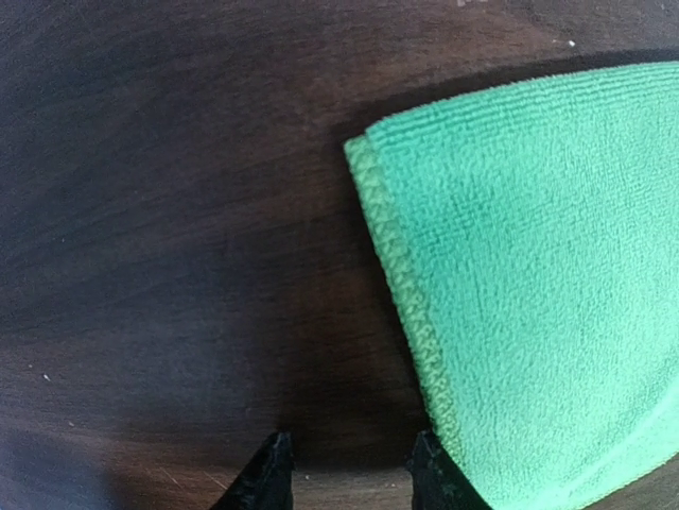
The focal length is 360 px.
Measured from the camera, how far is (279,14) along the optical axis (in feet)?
0.21

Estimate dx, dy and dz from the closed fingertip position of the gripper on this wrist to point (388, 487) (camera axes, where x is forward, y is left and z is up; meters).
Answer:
(0.006, -0.012, -0.018)

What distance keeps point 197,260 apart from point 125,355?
0.04 metres

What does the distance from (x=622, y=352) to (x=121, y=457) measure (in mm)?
167

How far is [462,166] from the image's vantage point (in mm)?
65

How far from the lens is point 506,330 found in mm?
75

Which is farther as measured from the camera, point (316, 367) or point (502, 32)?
point (316, 367)

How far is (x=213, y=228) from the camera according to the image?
7.7 cm

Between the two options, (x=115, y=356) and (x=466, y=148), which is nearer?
(x=466, y=148)

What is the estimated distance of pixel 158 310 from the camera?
0.08 m

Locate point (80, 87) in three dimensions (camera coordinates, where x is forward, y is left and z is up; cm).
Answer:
(6.7, 7.0, 4.6)

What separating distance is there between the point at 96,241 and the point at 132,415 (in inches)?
2.23

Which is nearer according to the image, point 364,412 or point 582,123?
point 582,123

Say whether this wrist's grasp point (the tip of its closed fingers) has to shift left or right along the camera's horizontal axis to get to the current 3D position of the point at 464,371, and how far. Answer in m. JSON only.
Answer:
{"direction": "right", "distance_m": 0.026}

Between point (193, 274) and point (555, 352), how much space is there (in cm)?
9.0

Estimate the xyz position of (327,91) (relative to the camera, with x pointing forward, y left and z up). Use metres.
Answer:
(0.069, 0.004, 0.036)

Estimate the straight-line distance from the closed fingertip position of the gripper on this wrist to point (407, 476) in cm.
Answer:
2.2

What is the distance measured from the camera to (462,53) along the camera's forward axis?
2.60 inches

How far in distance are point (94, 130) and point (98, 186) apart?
1.5 cm

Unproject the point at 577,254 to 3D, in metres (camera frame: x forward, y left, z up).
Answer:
(0.070, -0.052, 0.003)

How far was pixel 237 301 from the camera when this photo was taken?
3.22 inches

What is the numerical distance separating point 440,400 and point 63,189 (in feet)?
0.37

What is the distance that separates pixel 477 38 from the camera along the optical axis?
0.213ft

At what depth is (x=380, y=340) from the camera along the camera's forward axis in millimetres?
84

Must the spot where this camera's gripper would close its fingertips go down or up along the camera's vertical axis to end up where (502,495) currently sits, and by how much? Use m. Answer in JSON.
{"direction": "down", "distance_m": 0.020}
